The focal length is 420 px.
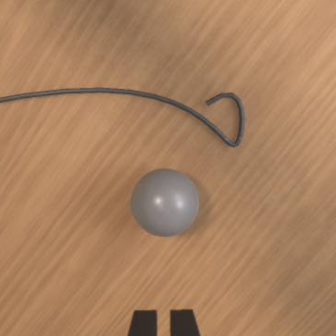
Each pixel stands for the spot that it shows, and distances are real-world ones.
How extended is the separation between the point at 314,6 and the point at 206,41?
0.298 ft

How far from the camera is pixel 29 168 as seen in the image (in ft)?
1.226

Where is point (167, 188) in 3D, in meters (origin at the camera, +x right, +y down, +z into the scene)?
(-0.001, 0.016, 0.321)

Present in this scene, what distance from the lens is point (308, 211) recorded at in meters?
0.374

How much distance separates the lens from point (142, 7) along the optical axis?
34.2 cm

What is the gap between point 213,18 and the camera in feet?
1.123

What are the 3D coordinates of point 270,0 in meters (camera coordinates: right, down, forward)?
(0.084, -0.136, 0.338)

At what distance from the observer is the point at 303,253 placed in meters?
0.382

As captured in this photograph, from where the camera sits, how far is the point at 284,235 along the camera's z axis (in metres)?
0.379

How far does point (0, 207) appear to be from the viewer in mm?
382

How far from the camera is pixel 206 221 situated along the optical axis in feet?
1.243

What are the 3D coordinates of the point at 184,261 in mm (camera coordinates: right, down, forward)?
(16, 87, 387)

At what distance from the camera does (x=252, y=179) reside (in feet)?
1.211
